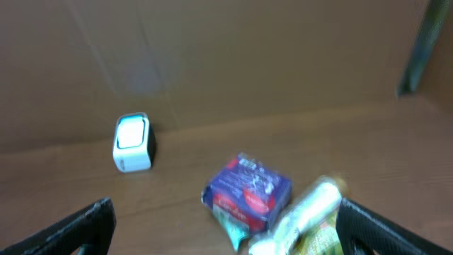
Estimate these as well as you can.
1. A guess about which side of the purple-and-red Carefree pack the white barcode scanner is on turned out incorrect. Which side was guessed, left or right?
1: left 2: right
2
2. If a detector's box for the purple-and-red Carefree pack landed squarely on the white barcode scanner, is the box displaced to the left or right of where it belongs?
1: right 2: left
2
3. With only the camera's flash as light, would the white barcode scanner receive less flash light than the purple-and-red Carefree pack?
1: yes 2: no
1
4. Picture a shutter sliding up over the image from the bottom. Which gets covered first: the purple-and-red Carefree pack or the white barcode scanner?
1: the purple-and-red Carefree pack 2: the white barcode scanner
1
